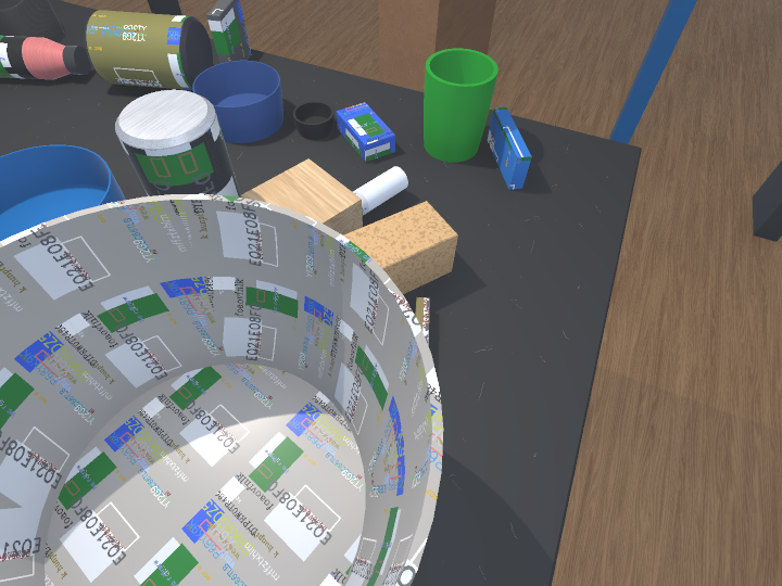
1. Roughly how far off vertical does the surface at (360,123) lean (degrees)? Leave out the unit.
90
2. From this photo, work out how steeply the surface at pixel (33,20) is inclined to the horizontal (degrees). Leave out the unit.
90
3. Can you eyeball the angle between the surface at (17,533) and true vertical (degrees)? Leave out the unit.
18
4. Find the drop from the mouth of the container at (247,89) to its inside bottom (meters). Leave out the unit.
0.036
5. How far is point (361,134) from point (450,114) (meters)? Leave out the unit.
0.091
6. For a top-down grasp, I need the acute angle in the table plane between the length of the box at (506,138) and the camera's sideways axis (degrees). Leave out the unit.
81
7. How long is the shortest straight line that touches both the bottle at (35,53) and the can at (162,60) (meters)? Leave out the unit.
0.030
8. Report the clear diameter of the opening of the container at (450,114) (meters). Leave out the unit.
0.058
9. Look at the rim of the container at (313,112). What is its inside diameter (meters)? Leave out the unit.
0.038
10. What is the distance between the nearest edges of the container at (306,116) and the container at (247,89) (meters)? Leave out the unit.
0.014
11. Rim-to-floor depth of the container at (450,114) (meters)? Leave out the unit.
0.081
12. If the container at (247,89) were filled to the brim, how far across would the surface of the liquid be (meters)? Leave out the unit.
0.085
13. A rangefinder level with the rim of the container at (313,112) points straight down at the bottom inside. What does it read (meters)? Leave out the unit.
0.016
